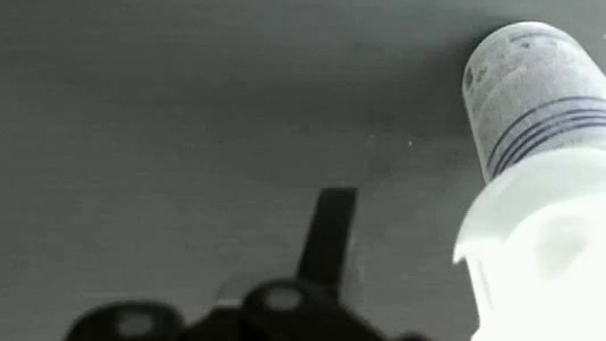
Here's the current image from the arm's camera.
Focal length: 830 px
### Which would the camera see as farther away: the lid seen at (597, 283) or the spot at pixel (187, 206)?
The spot at pixel (187, 206)

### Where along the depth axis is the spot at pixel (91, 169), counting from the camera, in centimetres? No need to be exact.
42 centimetres

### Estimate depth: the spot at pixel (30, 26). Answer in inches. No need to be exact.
16 inches

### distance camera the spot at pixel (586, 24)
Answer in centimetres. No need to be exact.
37 centimetres

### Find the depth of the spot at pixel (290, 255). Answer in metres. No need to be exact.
0.43 metres

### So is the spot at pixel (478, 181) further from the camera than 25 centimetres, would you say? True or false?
True

